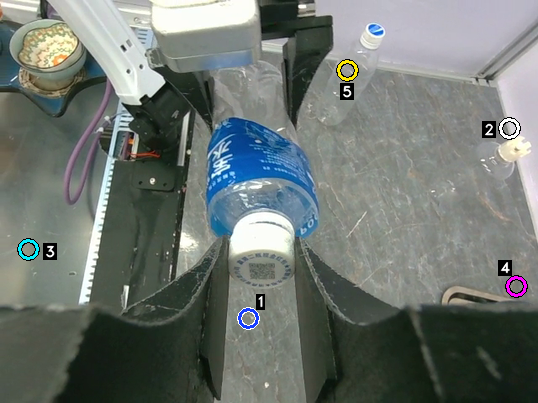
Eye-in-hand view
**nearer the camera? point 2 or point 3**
Point 3

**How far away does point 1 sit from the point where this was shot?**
51.8 centimeters

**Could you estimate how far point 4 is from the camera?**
62.0 centimeters

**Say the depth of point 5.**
54.6 centimeters

